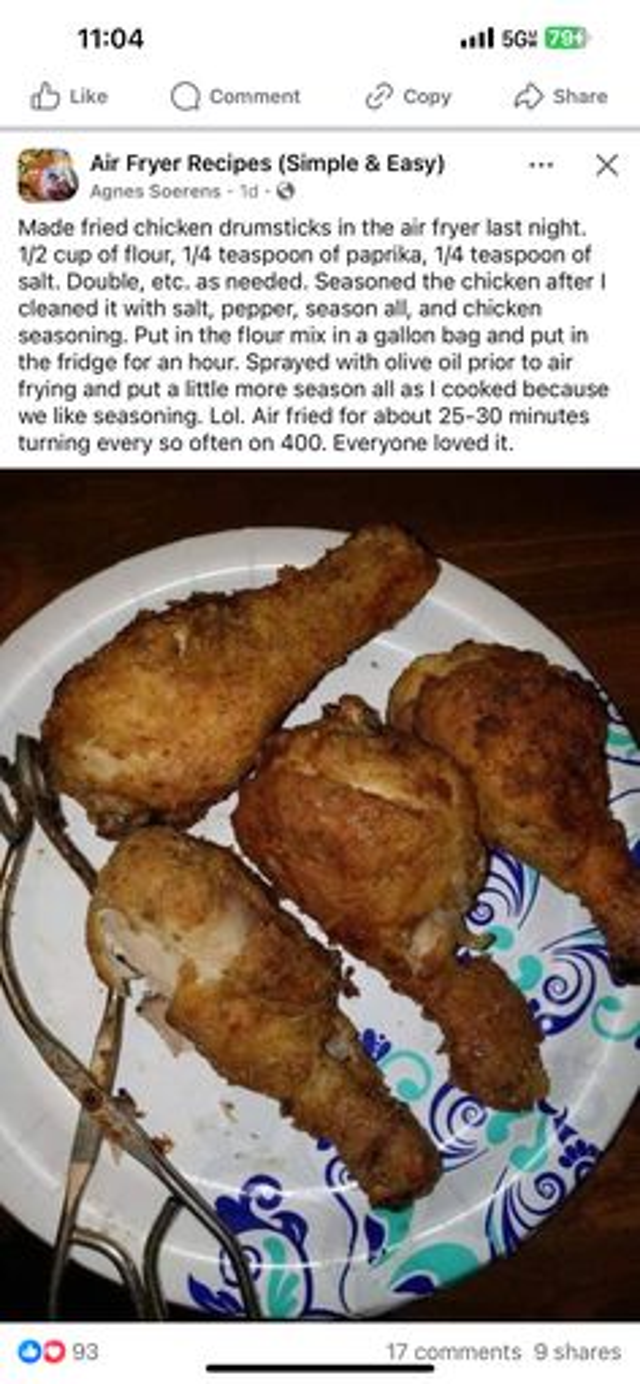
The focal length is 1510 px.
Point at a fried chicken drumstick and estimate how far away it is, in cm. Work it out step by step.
Pixel: (391, 877)
Edges: (299, 731), (532, 1100)
Apparent size = sqrt((532 - 299)**2 + (1100 - 731)**2) = 436 px
True size ~ 12.5 cm
Depth = focal length * true size / apparent size = 1510 * 12.5 / 436 = 43.3 cm
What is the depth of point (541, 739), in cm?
44.8
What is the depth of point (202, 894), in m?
0.424
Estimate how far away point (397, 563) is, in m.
0.477
